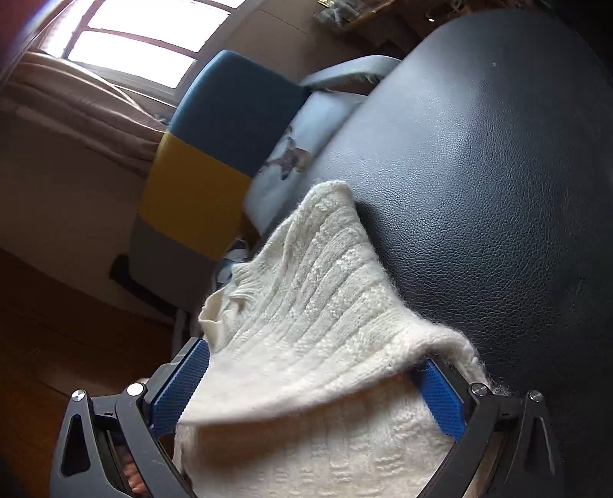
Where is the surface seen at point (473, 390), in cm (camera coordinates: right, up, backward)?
(6.5, -4.9, -6.5)

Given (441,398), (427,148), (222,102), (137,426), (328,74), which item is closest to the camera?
(137,426)

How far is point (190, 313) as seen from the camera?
3.567ft

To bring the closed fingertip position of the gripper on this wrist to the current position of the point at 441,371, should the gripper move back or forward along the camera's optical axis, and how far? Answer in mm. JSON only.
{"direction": "back", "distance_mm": 47}

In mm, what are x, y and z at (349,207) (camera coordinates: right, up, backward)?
(32, 44, -173)

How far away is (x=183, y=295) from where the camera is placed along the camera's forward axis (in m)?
1.02

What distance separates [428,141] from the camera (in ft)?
0.47

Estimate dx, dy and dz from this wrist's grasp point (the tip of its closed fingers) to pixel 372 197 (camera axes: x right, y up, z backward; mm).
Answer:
(51, 91, -47)

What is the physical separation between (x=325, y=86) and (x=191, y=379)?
714 mm

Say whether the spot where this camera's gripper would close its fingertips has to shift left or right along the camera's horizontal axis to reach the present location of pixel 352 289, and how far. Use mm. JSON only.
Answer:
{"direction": "right", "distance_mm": 29}

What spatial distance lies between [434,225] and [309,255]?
10.2 centimetres

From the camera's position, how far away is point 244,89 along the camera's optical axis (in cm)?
61.8

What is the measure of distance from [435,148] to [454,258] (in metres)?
0.09

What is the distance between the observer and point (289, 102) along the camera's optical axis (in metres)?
0.66

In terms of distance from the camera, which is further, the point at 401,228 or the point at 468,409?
the point at 401,228

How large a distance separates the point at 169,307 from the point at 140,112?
0.99m

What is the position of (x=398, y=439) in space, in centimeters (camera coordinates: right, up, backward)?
(4.9, -9.3, -9.4)

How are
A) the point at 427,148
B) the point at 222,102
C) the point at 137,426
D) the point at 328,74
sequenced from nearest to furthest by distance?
the point at 137,426 → the point at 427,148 → the point at 328,74 → the point at 222,102

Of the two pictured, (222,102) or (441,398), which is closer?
(441,398)

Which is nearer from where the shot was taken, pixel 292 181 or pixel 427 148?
pixel 427 148

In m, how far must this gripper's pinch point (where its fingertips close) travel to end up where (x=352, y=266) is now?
0.06

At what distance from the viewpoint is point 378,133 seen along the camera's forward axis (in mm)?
197

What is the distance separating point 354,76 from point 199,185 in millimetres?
653

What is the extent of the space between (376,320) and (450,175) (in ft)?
0.34

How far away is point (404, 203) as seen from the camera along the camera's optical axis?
147 millimetres

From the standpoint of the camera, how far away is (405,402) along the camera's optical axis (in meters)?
0.10

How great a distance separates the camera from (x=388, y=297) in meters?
0.13
